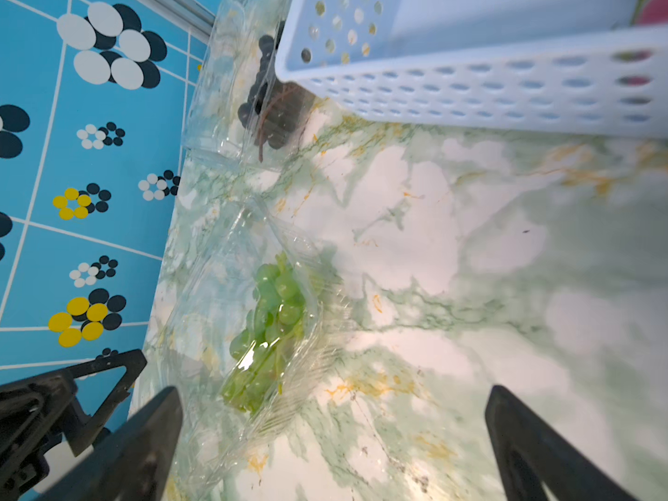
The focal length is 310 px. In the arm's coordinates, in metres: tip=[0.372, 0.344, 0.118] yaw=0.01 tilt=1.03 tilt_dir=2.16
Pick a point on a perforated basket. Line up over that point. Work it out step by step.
Perforated basket: at (442, 38)
Going straight down, the gripper lands at: (459, 377)
Error right in the image ≈ 0.020 m, after correcting for the viewing angle (in raw pixels, the point is left of the landing spot)
Error up in the image ≈ 0.203 m
Image right, in the arm's axes = (cos(yaw), sin(yaw)) = (cos(0.01), sin(0.01)) = (1.000, 0.010)
Image up, in the arm's axes = (-sin(yaw), cos(yaw)) = (-0.010, 1.000)
Move = error right × image right + error up × image up = 0.020 × (1.000, 0.010) + 0.203 × (-0.010, 1.000) = (0.018, 0.203) m
New position = tip + move = (0.372, 0.344) + (0.018, 0.203) = (0.390, 0.547) m
Distance to move = √(0.018² + 0.203²) = 0.204 m
Lined up before the move (within 0.02 m)? 0.204 ≥ 0.02, so no
